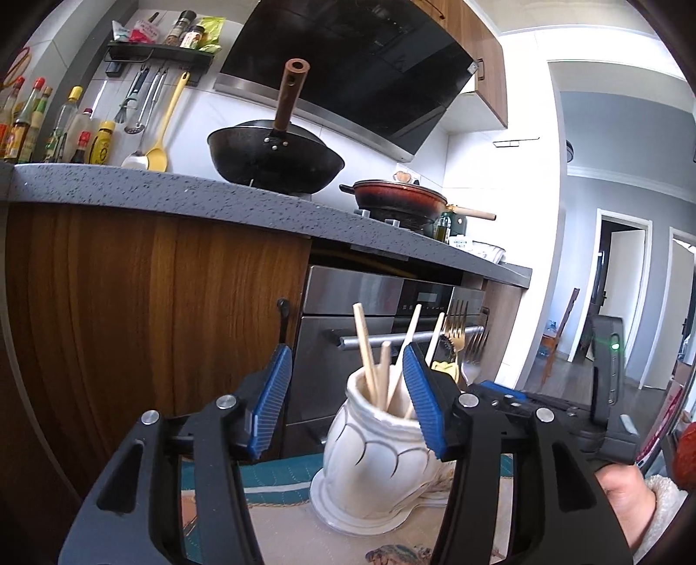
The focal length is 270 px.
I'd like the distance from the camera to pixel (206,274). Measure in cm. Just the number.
30.4

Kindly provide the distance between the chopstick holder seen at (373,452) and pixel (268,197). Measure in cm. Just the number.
28.4

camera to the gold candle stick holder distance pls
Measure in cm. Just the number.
not visible

